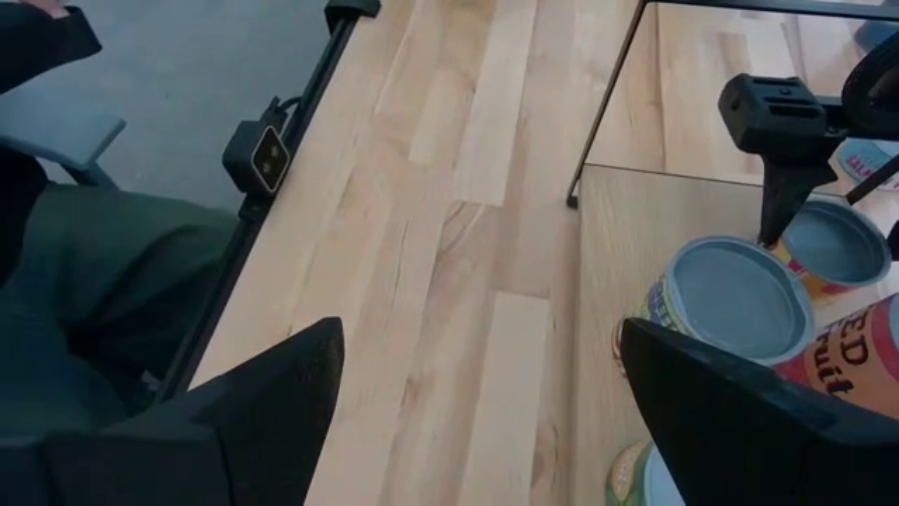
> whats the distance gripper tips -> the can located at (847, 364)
22.7 centimeters
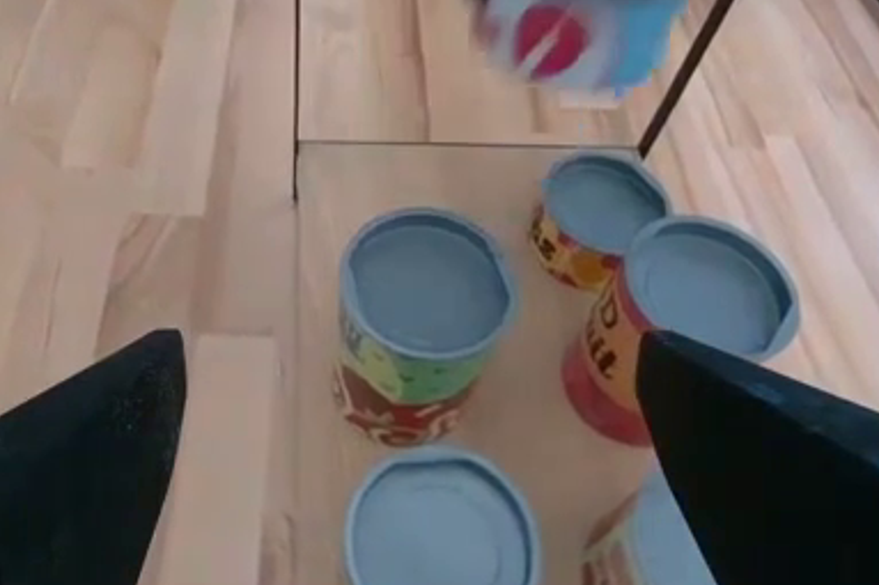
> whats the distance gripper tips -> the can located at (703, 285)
21.3 centimeters
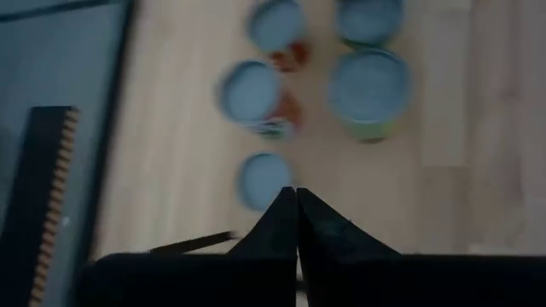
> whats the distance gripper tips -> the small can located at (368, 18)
22.9 centimeters
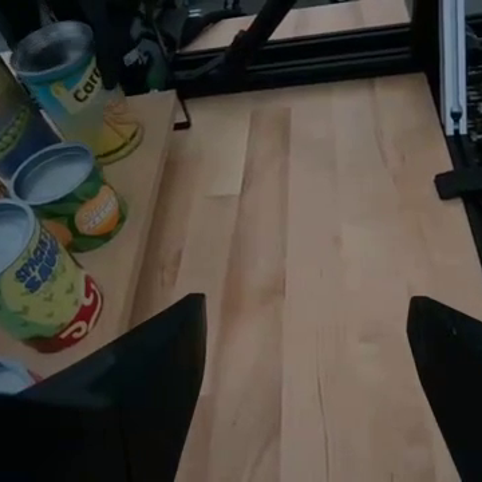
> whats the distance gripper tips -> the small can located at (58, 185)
27.3 centimeters
